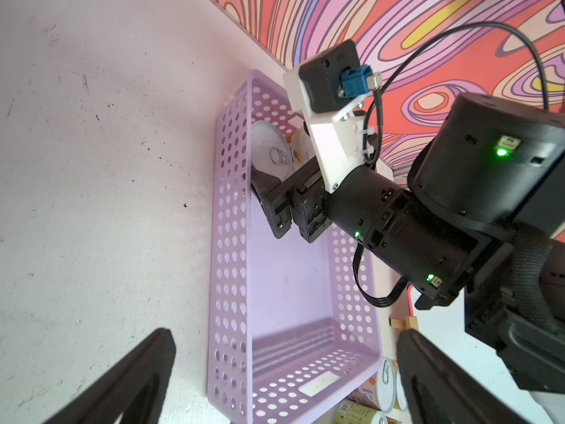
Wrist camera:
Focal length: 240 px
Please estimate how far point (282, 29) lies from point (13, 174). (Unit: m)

0.415 meters

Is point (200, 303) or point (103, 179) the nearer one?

Point (103, 179)

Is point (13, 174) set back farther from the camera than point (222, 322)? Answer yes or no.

No

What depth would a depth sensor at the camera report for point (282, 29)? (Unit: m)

0.414 meters

